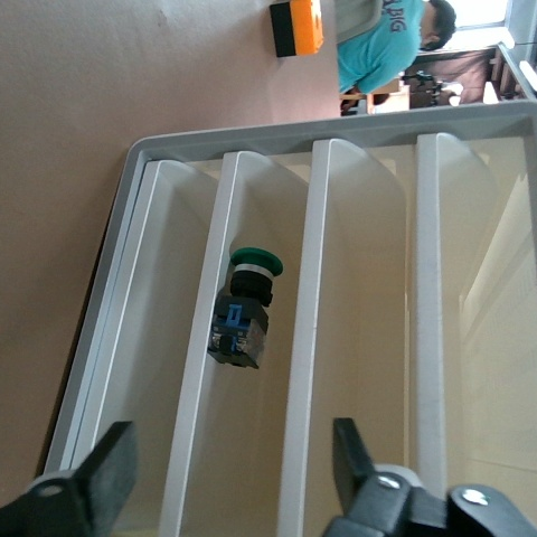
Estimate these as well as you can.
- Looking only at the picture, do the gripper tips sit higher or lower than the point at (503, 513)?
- The gripper tips are higher in the picture.
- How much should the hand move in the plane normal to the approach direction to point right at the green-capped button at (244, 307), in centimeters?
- You'd move 0.2 cm left and 3.0 cm up.
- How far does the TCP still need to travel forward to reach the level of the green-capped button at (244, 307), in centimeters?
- The green-capped button at (244, 307): 11.9 cm.
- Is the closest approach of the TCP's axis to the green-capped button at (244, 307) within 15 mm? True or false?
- False
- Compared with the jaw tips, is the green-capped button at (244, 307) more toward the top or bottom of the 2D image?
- The green-capped button at (244, 307) is closer to the top edge than the jaw tips.
